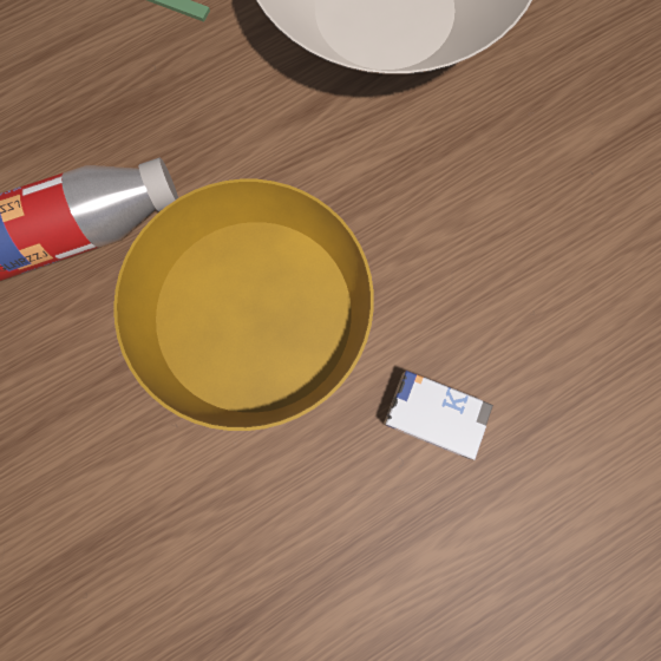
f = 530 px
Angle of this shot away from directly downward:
11 degrees
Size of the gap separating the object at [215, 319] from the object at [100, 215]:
0.9 cm
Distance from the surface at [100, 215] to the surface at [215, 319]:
8.9 cm
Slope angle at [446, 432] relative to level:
0 degrees
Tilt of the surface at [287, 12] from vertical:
39 degrees
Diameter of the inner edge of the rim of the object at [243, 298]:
14.3 cm
